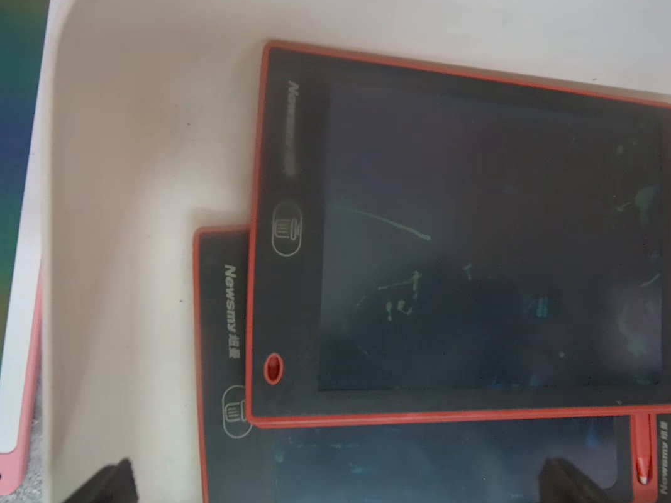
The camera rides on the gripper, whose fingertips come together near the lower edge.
- horizontal and vertical fingertip correction for the tablet at (473, 239): Right 6.3 centimeters, up 0.0 centimeters.
- the tablet at (473, 239) forward distance from tips along the gripper's pointing direction: 11.3 centimeters.
